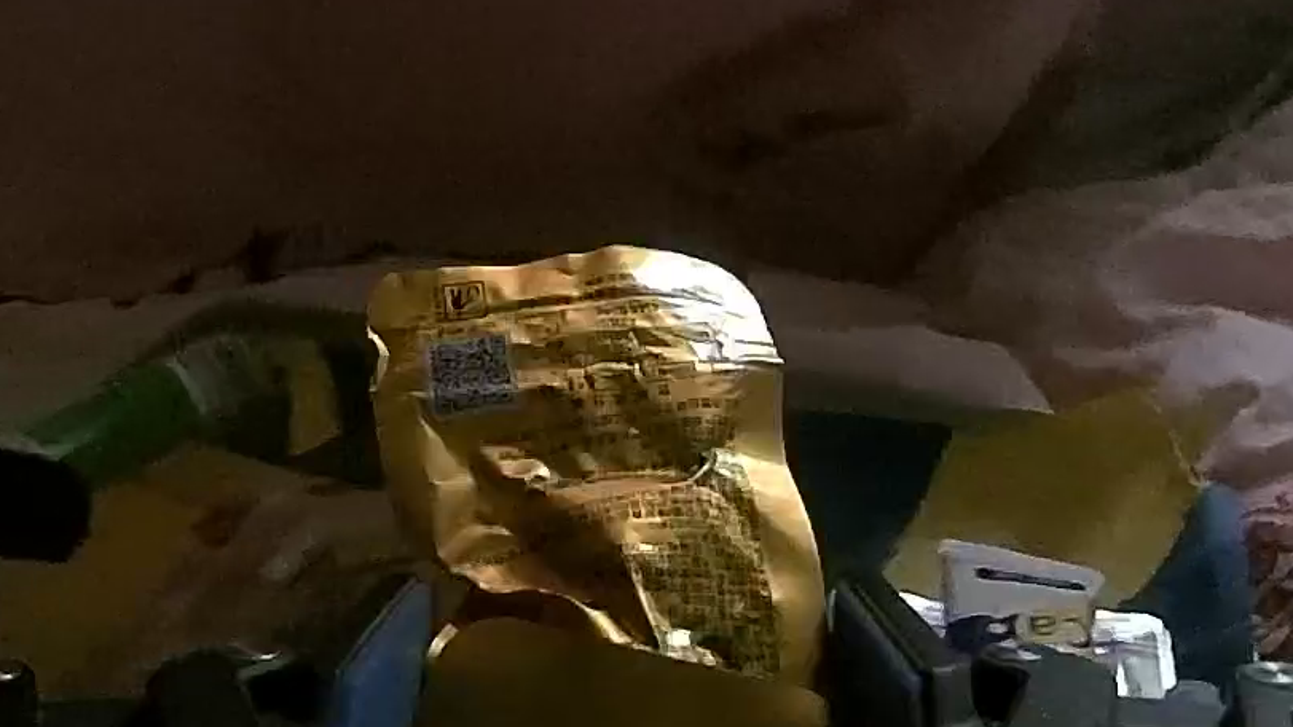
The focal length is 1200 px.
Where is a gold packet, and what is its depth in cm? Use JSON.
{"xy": [581, 421], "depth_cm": 15.8}
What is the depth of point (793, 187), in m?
0.626
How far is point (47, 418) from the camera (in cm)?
37.1
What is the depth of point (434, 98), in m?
0.628
